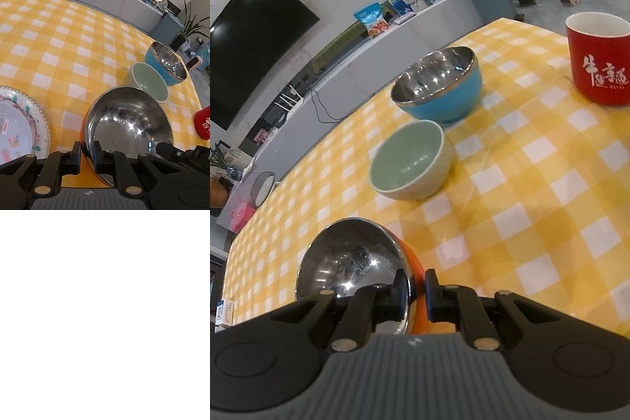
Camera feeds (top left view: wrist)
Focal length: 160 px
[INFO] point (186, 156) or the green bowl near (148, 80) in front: Point (186, 156).
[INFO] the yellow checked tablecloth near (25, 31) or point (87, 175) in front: Point (87, 175).
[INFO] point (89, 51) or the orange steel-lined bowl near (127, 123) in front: The orange steel-lined bowl near (127, 123).
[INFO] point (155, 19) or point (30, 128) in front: Point (30, 128).
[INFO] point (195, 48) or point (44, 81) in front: Point (44, 81).
